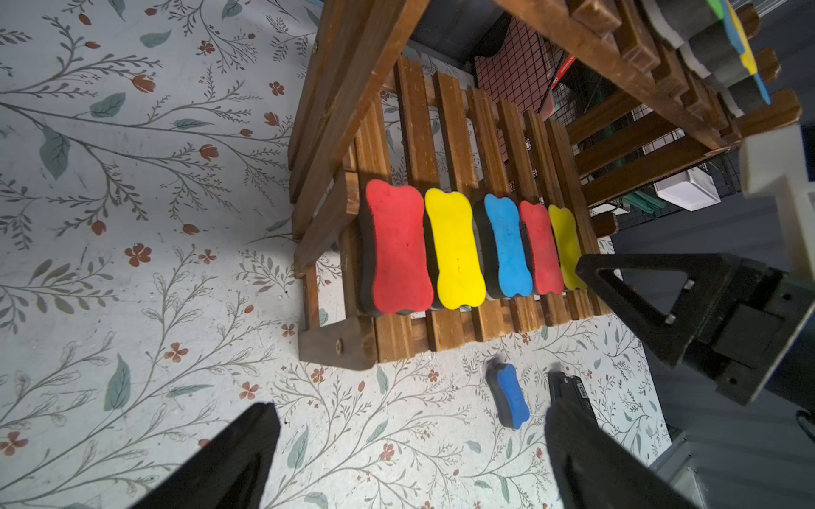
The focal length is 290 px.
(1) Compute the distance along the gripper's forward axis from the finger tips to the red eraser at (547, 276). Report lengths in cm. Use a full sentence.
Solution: The forward offset of the red eraser at (547, 276) from the gripper's fingertips along the tool axis is 12.0 centimetres.
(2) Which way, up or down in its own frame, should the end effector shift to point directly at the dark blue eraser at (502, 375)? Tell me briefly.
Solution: It's down in the gripper's frame.
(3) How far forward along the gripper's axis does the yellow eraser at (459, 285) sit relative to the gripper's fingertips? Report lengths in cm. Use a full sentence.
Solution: Projected onto the approach axis, the distance from the fingertips to the yellow eraser at (459, 285) comes to 8.1 centimetres.
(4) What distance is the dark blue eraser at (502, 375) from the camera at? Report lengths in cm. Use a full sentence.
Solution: The dark blue eraser at (502, 375) appears at a camera distance of 35.5 centimetres.
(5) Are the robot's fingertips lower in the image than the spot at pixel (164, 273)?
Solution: Yes.
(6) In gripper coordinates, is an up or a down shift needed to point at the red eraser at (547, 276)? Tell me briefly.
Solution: Go down.
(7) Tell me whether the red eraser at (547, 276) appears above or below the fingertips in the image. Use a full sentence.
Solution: The red eraser at (547, 276) appears above the fingertips in the image.
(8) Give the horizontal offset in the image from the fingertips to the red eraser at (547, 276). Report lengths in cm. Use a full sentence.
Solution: Seen from the wrist camera, the red eraser at (547, 276) is offset from the fingertips by 10.5 centimetres right.
